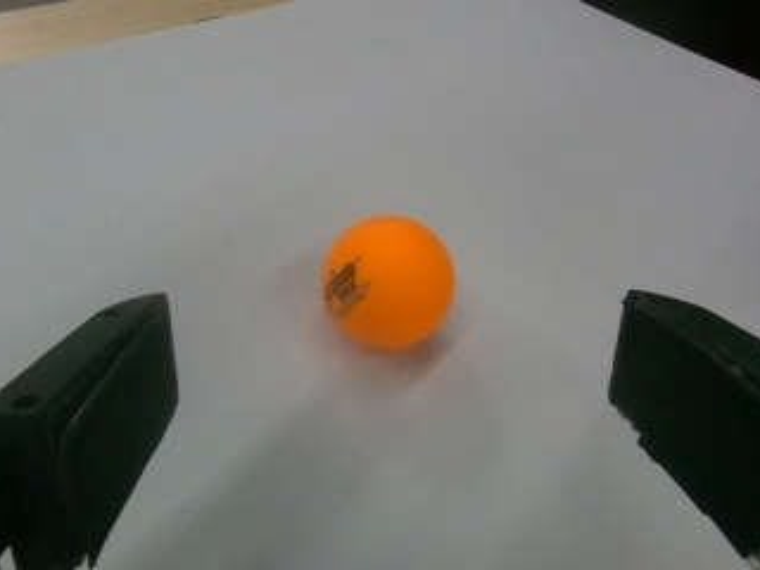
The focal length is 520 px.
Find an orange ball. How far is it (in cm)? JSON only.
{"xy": [388, 281], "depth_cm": 13.8}
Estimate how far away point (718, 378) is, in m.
0.061
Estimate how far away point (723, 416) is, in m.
0.060
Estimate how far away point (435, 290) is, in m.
0.142
